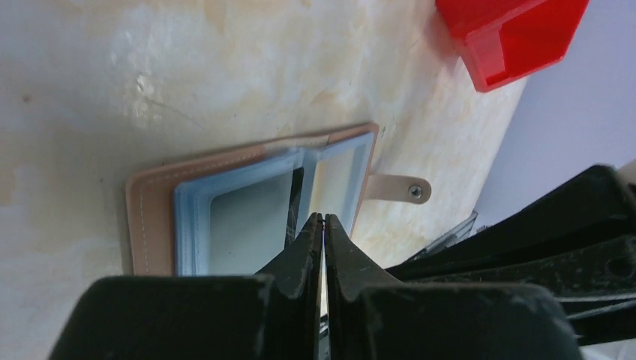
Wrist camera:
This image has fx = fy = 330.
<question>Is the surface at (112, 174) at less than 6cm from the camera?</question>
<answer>no</answer>
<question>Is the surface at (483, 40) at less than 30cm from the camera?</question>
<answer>yes</answer>
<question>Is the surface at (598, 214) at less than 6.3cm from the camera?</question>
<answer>no</answer>
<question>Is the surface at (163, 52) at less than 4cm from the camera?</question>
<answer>no</answer>
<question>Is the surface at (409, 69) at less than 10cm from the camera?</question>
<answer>no</answer>
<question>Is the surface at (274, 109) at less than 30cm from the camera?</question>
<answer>yes</answer>
